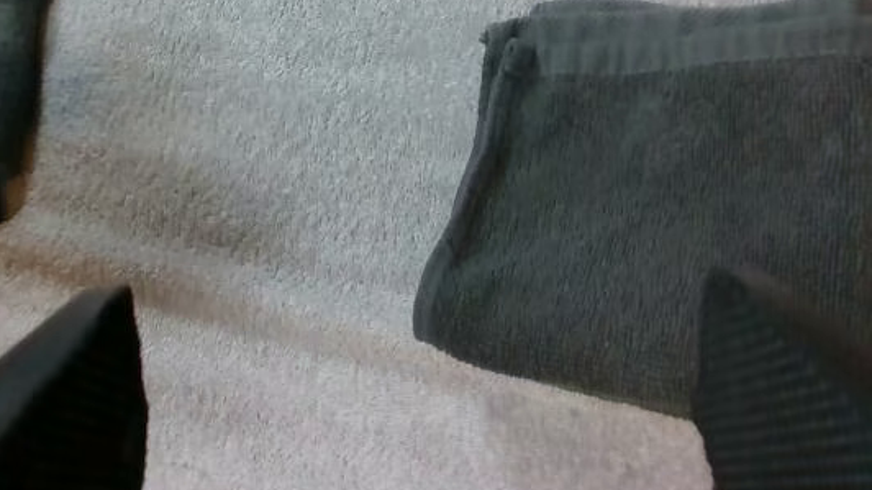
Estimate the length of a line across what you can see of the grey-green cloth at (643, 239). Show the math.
Physical size ~ 15.7 cm
Edges: (643, 4), (643, 405)
Size in the image = 405 - 4 = 401 px
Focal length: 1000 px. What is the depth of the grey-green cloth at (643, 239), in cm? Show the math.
Depth = focal length * physical size / size in the image = 1000 * 15.7 / 401 = 39.2 cm
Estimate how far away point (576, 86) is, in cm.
40.4
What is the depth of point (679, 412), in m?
0.355
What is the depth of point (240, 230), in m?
0.472
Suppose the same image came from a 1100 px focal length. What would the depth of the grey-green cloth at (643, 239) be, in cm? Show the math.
Depth = focal length * physical size / size in the image = 1100 * 15.7 / 401 = 43.1 cm
